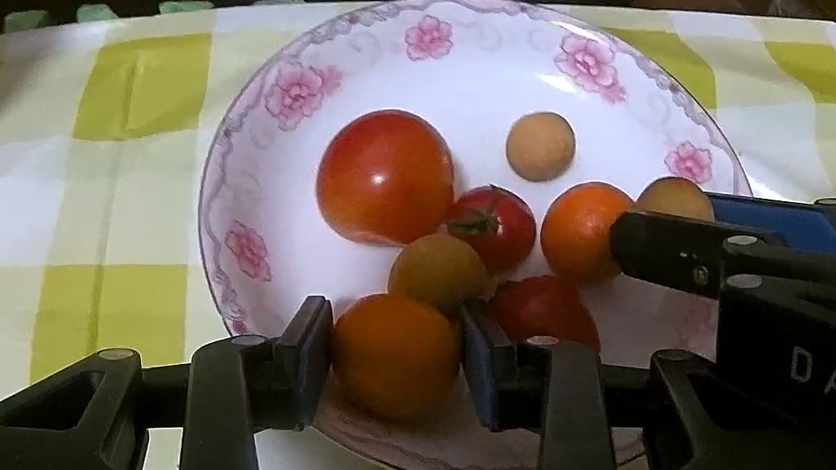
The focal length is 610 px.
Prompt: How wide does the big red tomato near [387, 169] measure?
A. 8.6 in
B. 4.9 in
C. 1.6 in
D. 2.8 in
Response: C.

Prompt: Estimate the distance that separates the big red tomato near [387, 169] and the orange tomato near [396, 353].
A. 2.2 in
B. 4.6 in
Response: A.

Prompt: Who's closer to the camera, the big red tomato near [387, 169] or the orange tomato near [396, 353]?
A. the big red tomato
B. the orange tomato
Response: B.

